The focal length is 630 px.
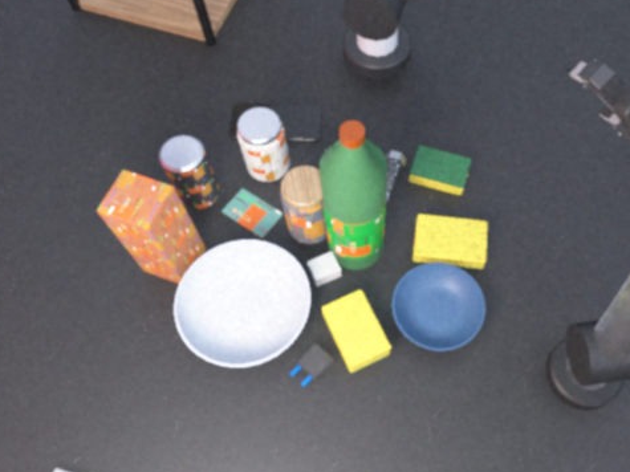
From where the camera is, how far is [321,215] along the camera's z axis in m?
0.954

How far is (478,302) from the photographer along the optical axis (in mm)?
937

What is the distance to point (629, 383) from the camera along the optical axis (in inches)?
35.01

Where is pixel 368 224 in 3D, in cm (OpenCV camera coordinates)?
(7.4, -1.6, 87.3)

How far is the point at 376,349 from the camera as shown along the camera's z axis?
35.54 inches

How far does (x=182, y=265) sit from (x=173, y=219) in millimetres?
103

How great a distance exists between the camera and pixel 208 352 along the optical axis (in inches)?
36.75

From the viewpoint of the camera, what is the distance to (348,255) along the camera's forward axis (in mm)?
958

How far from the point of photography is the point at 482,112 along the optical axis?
1123mm

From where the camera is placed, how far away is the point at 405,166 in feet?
3.553

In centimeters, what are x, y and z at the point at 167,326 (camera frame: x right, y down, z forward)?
(-21.9, 13.6, 98.6)

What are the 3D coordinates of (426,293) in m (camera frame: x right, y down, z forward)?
(0.173, 0.090, 0.972)

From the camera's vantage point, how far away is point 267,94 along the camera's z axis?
3.843 ft
